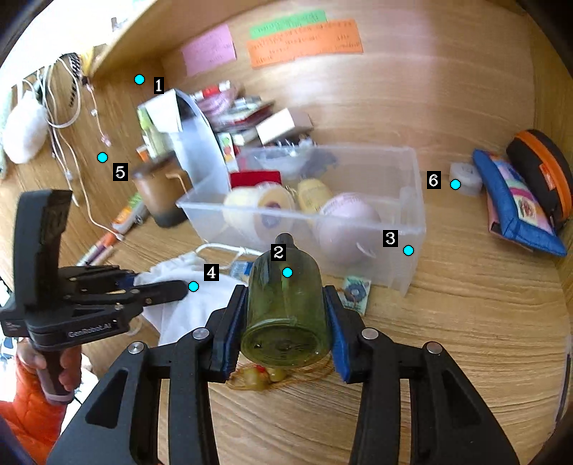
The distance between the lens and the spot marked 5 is 0.331 metres.
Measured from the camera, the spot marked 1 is 0.341 metres away.
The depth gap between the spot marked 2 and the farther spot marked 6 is 0.156 metres.
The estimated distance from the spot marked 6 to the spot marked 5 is 0.666 metres.
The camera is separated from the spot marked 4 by 0.178 metres.
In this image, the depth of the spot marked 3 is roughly 0.141 metres.
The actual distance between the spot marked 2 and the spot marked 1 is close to 0.574 metres.
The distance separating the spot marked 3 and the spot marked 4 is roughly 0.175 metres.
